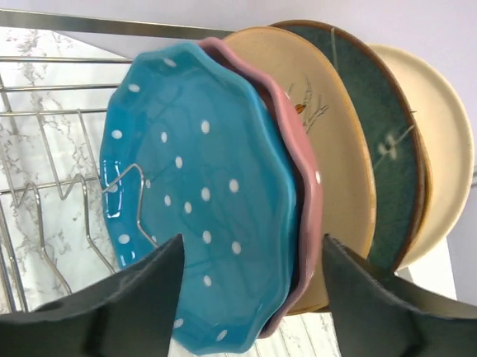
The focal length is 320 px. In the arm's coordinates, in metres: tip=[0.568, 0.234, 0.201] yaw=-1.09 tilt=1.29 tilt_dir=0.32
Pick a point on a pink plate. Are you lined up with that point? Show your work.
Pink plate: pixel (277, 102)
Where the gripper would land if lowered vertically: (205, 265)
Offset right in the image ≈ -0.003 m
Offset up in the image ≈ 0.058 m
Image right, in the arm's axes = (cos(yaw), sin(yaw)) = (cos(-1.09), sin(-1.09)) = (0.462, -0.887)
Image up, in the arm's axes = (-sin(yaw), cos(yaw)) = (0.887, 0.462)
Move = offset right * image right + offset up * image up = -0.003 * (0.462, -0.887) + 0.058 * (0.887, 0.462) = (0.050, 0.029) m
New position = tip + move = (0.568, 0.234) + (0.050, 0.029) = (0.618, 0.263) m
Length of the move = sqrt(0.050^2 + 0.029^2) = 0.058 m
Lined up (within 0.02 m)? 0.058 >= 0.02, so no
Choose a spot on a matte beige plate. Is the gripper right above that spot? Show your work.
Matte beige plate: pixel (273, 49)
Where the gripper would land if lowered vertically: (205, 265)
Offset right in the image ≈ 0.011 m
Offset up in the image ≈ 0.121 m
Image right, in the arm's axes = (cos(yaw), sin(yaw)) = (cos(-1.09), sin(-1.09)) = (0.462, -0.887)
Image up, in the arm's axes = (-sin(yaw), cos(yaw)) = (0.887, 0.462)
Move = offset right * image right + offset up * image up = 0.011 * (0.462, -0.887) + 0.121 * (0.887, 0.462) = (0.112, 0.046) m
New position = tip + move = (0.568, 0.234) + (0.112, 0.046) = (0.680, 0.280) m
Length of the move = sqrt(0.112^2 + 0.046^2) = 0.121 m
Lined up (within 0.02 m)? 0.121 >= 0.02, so no
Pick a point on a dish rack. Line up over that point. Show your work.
Dish rack: pixel (39, 265)
Where the gripper would land if lowered vertically: (205, 265)
Offset right in the image ≈ -0.096 m
Offset up in the image ≈ 0.010 m
Image right, in the arm's axes = (cos(yaw), sin(yaw)) = (cos(-1.09), sin(-1.09)) = (0.462, -0.887)
Image up, in the arm's axes = (-sin(yaw), cos(yaw)) = (0.887, 0.462)
Move = offset right * image right + offset up * image up = -0.096 * (0.462, -0.887) + 0.010 * (0.887, 0.462) = (-0.035, 0.090) m
New position = tip + move = (0.568, 0.234) + (-0.035, 0.090) = (0.533, 0.324) m
Length of the move = sqrt((-0.035)^2 + 0.090^2) = 0.097 m
Lined up before moving (within 0.02 m)? 0.097 >= 0.02, so no
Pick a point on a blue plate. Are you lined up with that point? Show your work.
Blue plate: pixel (187, 121)
Where the gripper would land if lowered vertically: (205, 265)
Offset right in the image ≈ -0.028 m
Offset up in the image ≈ 0.076 m
Image right, in the arm's axes = (cos(yaw), sin(yaw)) = (cos(-1.09), sin(-1.09)) = (0.462, -0.887)
Image up, in the arm's axes = (-sin(yaw), cos(yaw)) = (0.887, 0.462)
Move = offset right * image right + offset up * image up = -0.028 * (0.462, -0.887) + 0.076 * (0.887, 0.462) = (0.054, 0.060) m
New position = tip + move = (0.568, 0.234) + (0.054, 0.060) = (0.622, 0.294) m
Length of the move = sqrt(0.054^2 + 0.060^2) = 0.081 m
Lined up (within 0.02 m)? 0.081 >= 0.02, so no
